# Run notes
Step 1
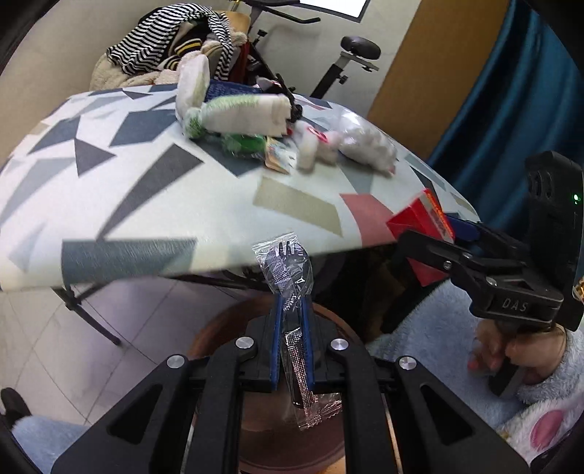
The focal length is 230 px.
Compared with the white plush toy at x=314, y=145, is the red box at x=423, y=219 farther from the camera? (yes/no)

No

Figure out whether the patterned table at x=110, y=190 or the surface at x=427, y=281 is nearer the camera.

The surface at x=427, y=281

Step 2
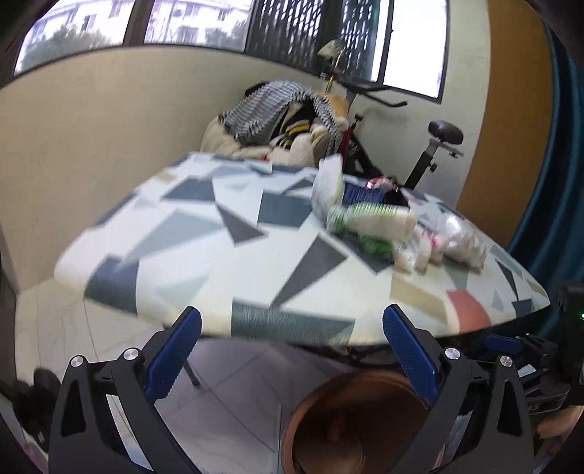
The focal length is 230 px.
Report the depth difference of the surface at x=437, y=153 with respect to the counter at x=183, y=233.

32.3 in

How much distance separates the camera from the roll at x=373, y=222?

11.1 in

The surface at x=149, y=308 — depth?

7.1 in

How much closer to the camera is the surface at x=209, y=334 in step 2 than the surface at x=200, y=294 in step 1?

17.3 in

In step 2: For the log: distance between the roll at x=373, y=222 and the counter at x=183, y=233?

10.0 in

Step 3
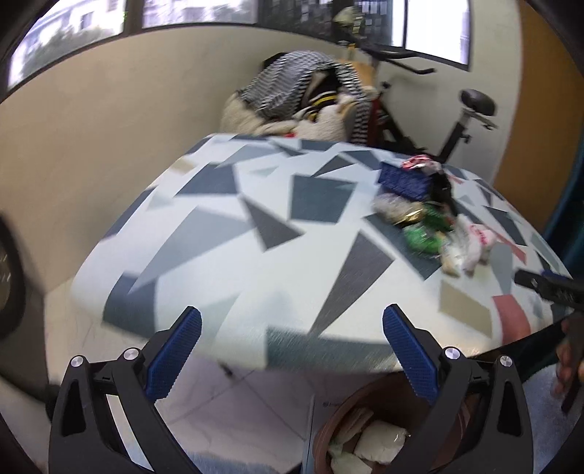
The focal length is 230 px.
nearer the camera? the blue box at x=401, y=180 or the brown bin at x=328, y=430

The brown bin

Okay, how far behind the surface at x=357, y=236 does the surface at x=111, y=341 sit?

11.6 in

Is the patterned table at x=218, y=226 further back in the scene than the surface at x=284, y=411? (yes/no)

No

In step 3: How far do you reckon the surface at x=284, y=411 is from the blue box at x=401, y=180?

24.2 in

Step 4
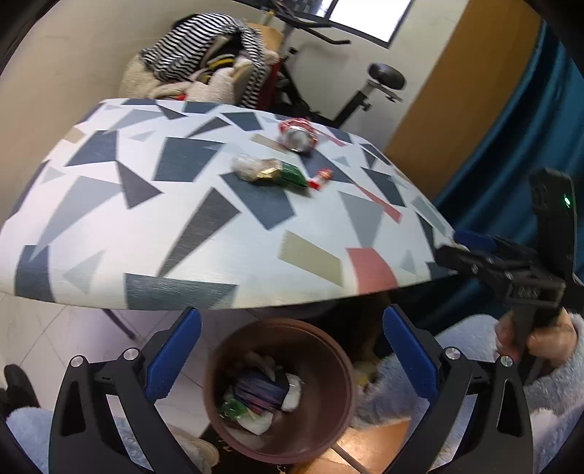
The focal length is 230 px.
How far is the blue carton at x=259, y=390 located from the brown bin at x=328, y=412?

6.4 in

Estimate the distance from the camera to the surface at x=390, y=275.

12.3 in

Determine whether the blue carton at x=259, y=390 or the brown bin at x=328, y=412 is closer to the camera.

The brown bin

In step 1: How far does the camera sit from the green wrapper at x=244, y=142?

9.0 in

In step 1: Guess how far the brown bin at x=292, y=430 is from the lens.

13.3 in

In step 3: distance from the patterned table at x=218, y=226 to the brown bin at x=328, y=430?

12.1 in

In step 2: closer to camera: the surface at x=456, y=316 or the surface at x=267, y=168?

The surface at x=456, y=316

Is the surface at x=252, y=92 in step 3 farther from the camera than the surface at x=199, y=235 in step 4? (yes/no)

Yes

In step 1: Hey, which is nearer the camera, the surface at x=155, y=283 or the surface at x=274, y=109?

The surface at x=274, y=109

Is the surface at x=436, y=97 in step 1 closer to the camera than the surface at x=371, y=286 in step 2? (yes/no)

No

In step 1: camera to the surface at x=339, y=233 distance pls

8.1 in

